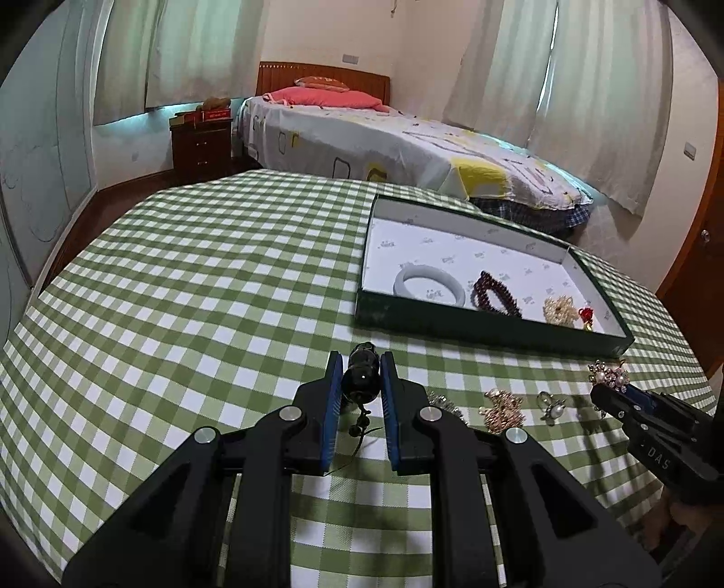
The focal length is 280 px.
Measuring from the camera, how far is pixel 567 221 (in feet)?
3.805

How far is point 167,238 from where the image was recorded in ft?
0.897

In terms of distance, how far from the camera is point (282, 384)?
168 mm

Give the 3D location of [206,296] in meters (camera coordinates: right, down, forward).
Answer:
(-0.134, 0.003, 0.214)

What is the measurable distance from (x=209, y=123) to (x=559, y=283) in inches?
81.88

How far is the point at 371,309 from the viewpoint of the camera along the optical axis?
8.09 inches

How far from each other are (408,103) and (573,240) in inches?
75.74

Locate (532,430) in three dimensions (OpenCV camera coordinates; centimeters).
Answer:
(12.5, 10.2, 15.8)

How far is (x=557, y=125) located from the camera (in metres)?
1.186

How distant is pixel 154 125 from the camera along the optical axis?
1399 millimetres

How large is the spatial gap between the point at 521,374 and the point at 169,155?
2.504 meters

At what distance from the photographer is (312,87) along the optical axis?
1687mm

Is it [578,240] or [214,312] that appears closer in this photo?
[214,312]

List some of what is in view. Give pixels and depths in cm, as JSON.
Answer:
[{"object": "dark bead pendant", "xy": [362, 373], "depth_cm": 11.2}]

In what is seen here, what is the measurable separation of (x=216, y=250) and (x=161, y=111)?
7.250 feet

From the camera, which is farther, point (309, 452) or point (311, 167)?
point (311, 167)

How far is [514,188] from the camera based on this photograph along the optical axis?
0.686 metres
